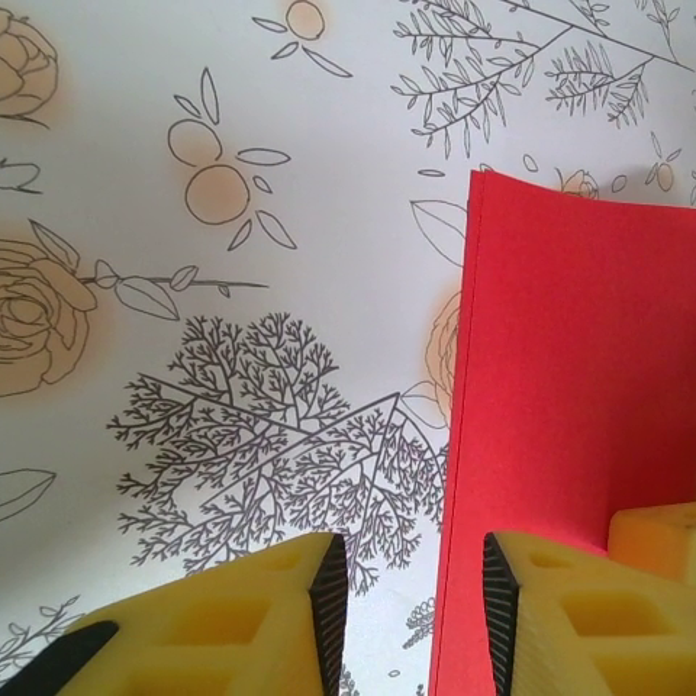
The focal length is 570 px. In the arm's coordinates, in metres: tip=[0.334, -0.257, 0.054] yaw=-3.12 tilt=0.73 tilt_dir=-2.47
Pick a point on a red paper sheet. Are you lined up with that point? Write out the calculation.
Red paper sheet: pixel (589, 296)
Spot straight below the gripper: (314, 499)
Gap right in the picture ≈ 0.085 m
Gap up in the picture ≈ 0.047 m
Picture right, in the arm's axes = (cos(yaw), sin(yaw)) = (cos(-3.12), sin(-3.12)) = (-1.000, -0.022)
Picture up, in the arm's axes = (-sin(yaw), cos(yaw)) = (0.022, -1.000)
Move = gap right × picture right + gap up × picture up = 0.085 × (-1.000, -0.022) + 0.047 × (0.022, -1.000) = (-0.084, -0.049) m
New position = tip + move = (0.334, -0.257) + (-0.084, -0.049) = (0.250, -0.306) m
Length of the move = √((-0.084)² + (-0.049)²) = 0.097 m
Lined up (within 0.02 m)? 0.097 ≥ 0.02, so no
